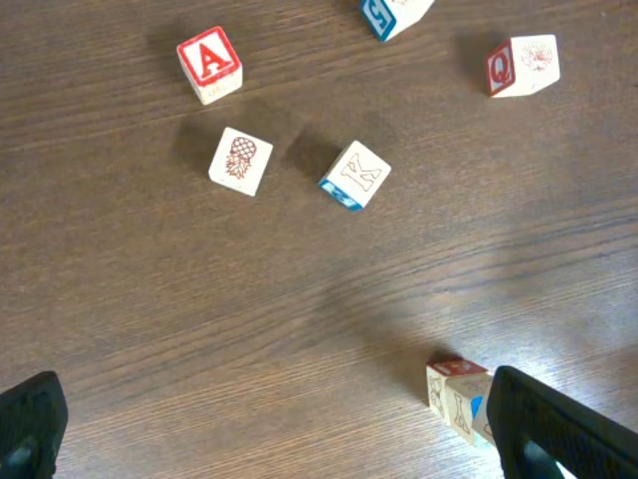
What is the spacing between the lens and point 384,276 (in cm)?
30.3

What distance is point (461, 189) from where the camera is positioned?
0.315 m

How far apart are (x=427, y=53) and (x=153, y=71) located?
19.2 cm

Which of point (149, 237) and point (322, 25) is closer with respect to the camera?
point (149, 237)

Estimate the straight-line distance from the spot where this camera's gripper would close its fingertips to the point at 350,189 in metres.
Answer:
0.189

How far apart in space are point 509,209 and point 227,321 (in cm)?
21.4

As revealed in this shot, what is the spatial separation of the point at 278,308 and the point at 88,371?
0.426 ft

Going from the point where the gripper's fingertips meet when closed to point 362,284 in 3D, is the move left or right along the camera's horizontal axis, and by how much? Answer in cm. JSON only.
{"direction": "right", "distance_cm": 3.8}

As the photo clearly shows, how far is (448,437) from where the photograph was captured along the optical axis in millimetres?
305

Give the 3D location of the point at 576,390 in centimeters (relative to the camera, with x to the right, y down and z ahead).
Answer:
(18.4, 10.8, 32.4)

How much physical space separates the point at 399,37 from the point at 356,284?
0.177 m

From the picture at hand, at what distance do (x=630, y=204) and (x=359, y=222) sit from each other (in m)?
0.206

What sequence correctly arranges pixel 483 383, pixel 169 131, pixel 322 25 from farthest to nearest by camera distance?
pixel 322 25
pixel 169 131
pixel 483 383

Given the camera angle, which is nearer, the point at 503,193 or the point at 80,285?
the point at 80,285

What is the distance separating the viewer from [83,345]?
26.5 centimetres

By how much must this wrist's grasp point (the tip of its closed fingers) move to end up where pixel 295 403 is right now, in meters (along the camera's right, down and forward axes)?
(-0.006, 0.076, 0.193)

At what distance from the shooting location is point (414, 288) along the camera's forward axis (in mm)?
306

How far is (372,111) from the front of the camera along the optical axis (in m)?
0.306

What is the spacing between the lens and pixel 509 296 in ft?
1.043

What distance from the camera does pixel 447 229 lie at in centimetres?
31.2

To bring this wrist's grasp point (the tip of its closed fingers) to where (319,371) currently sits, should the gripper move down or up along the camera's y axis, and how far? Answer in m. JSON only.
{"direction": "down", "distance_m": 0.055}

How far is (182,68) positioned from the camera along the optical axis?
0.891 feet

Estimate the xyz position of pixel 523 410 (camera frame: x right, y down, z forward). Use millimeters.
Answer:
(39, 33, 87)

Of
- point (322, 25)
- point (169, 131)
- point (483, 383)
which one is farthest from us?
point (322, 25)

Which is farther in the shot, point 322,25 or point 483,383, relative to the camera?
point 322,25

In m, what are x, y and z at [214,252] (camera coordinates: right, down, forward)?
(-0.070, 0.008, 0.283)
